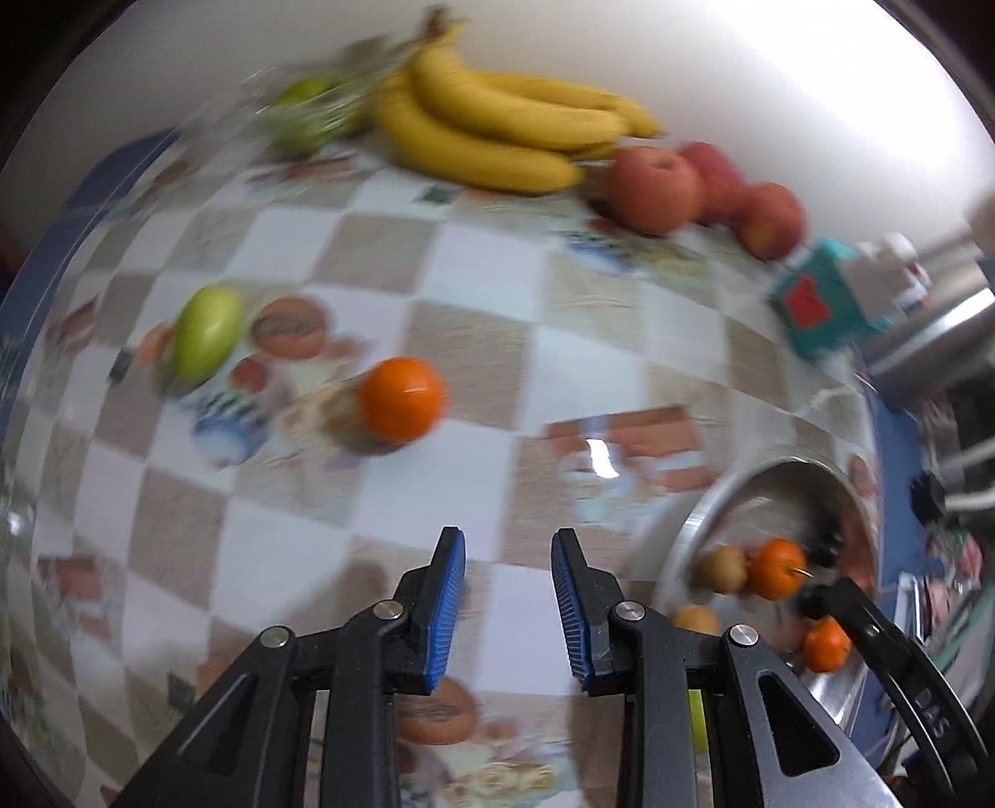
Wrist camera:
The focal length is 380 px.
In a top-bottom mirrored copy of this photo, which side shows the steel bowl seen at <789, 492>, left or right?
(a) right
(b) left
(a)
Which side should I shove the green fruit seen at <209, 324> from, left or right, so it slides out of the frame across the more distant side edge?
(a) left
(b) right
(a)
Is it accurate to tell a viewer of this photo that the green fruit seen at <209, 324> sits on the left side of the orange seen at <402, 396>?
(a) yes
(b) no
(a)
